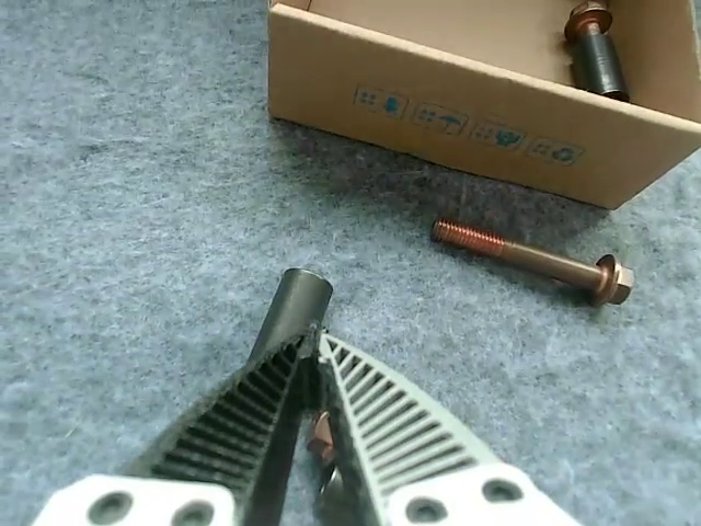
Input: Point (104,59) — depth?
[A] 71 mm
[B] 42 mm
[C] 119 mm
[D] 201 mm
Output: [D]
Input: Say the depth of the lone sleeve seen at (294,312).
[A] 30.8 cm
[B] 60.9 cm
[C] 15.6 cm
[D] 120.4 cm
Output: [C]
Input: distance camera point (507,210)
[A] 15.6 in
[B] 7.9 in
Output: [B]
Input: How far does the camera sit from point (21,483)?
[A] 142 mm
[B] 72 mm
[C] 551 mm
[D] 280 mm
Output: [A]
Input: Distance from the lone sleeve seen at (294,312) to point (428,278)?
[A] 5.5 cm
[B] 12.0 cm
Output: [A]
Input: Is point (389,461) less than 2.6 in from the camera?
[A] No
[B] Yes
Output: [A]
